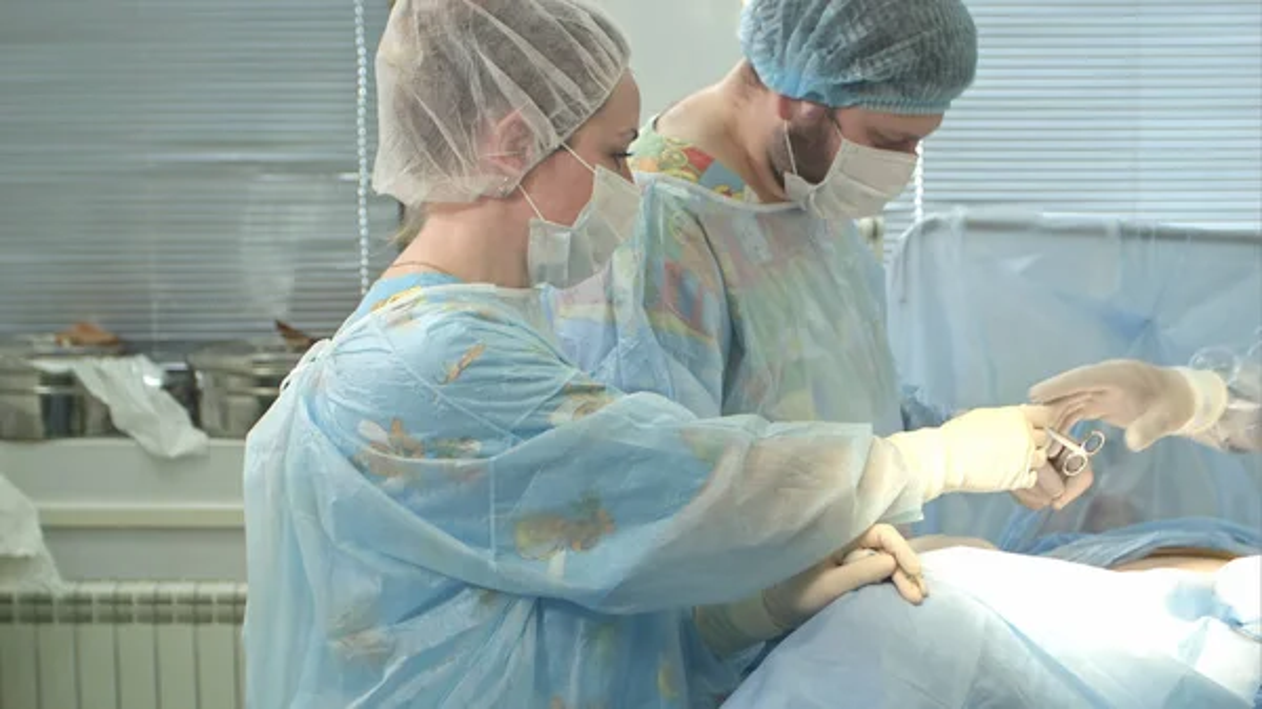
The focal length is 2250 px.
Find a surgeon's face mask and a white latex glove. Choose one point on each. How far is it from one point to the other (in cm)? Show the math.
Surgeon's face mask: at (585, 232), depth ≈ 204.6 cm
White latex glove: at (815, 592), depth ≈ 195.2 cm
Difference across the image ≈ 37.5 cm
Depth difference = 204.6 − 195.2 = 9.4 cm
Straight-line distance = √(difference across the image² + depth difference²) = √(37.5² + 9.4²) = 38.7 cm
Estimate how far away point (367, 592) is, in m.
1.91
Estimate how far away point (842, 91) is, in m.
2.37
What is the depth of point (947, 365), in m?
2.80
